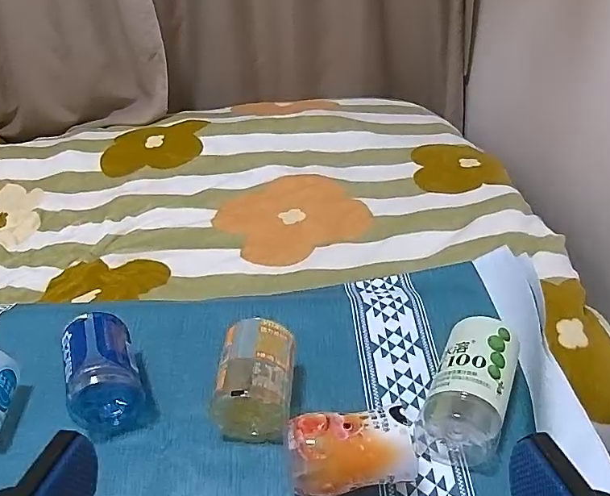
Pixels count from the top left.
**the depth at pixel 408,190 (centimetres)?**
It's about 96.7 centimetres away.

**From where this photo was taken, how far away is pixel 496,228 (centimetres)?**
The camera is 80.8 centimetres from pixel 496,228.

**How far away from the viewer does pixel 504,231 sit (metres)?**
It's 0.798 metres away.

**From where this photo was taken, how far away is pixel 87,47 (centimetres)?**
Around 123.2 centimetres.

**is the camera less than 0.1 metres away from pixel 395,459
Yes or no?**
No.

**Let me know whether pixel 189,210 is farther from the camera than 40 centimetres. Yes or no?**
Yes.

